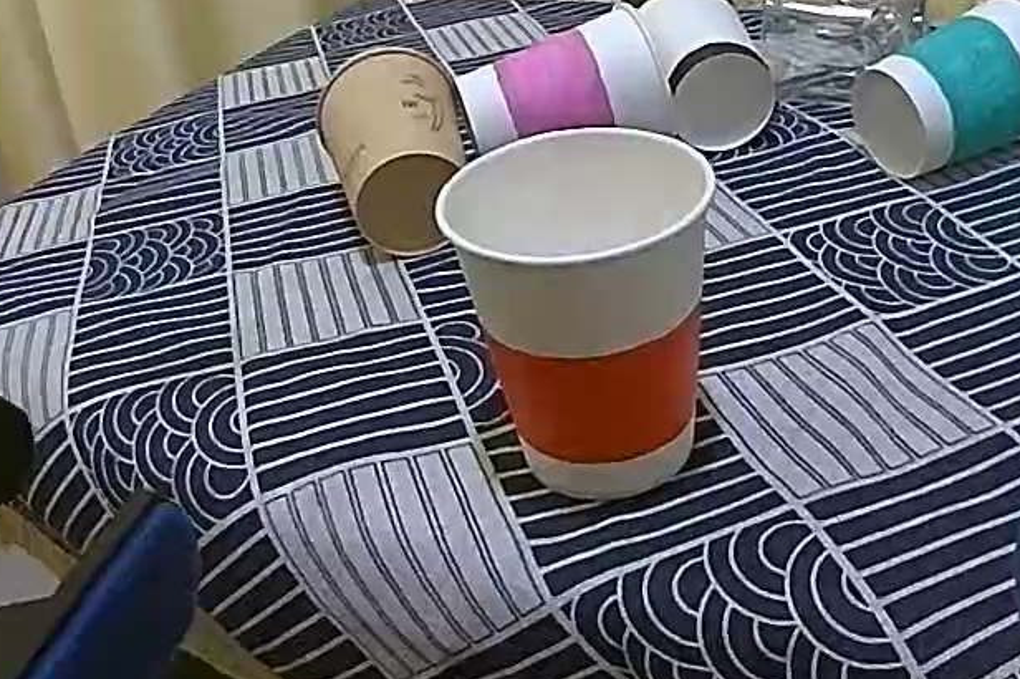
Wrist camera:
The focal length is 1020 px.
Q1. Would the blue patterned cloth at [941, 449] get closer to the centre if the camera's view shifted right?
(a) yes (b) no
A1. (a) yes

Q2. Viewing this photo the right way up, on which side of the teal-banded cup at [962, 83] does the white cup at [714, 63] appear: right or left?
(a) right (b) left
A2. (b) left

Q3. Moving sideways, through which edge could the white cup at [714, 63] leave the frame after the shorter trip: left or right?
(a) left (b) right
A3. (b) right

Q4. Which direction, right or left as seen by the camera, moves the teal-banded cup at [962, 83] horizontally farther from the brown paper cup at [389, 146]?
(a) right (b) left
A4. (a) right

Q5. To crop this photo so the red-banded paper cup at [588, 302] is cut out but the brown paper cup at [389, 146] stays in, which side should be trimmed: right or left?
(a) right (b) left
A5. (a) right

